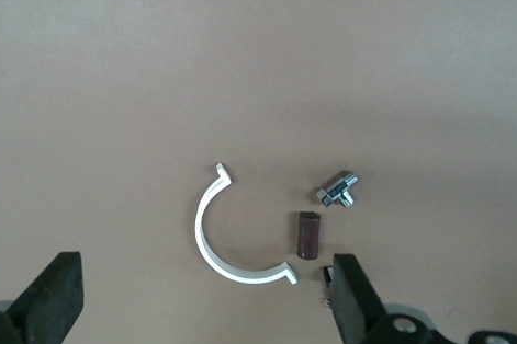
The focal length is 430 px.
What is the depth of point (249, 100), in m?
0.584
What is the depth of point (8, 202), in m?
0.601
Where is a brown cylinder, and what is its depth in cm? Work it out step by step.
Location: (307, 233)
Edges: (306, 260), (310, 212)
Size in the image = sqrt((310 - 306)^2 + (260 - 212)^2) = 48 px
Physical size ≈ 6.8 cm
Depth = focal length * physical size / size in the image = 430 * 6.8 / 48 = 60.9 cm
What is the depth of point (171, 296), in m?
0.622
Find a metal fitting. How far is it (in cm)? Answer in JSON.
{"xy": [337, 191], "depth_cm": 58.4}
